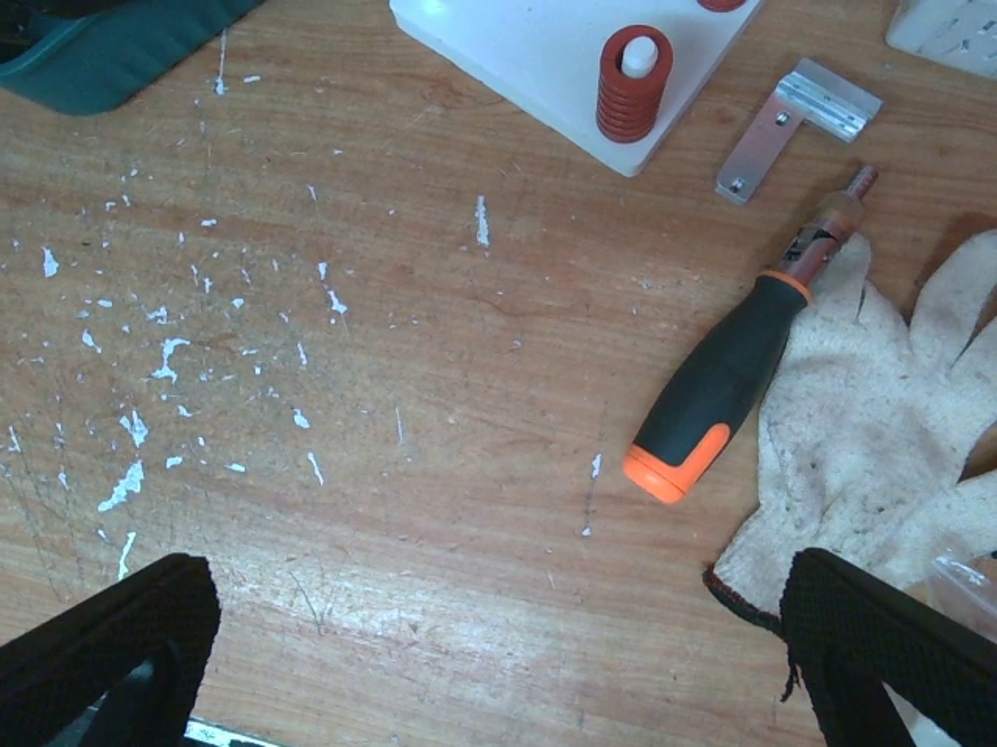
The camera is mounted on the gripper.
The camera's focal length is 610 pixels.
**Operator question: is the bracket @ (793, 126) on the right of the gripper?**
Yes

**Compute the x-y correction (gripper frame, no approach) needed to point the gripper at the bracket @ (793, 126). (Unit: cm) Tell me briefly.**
Go 14 cm right and 5 cm up.

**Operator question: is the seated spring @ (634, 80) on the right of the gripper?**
Yes

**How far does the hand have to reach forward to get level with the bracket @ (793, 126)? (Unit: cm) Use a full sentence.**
In the gripper's forward direction, the gap from the tips to the bracket @ (793, 126) measures 25 cm.

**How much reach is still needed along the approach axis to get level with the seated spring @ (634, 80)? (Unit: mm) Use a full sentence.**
In the pointing direction, the distance still to close between the jaws and the seated spring @ (634, 80) is 208 mm.

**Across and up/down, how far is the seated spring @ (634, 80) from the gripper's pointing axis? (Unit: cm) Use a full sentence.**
It's 5 cm right and 7 cm up in the gripper's frame.

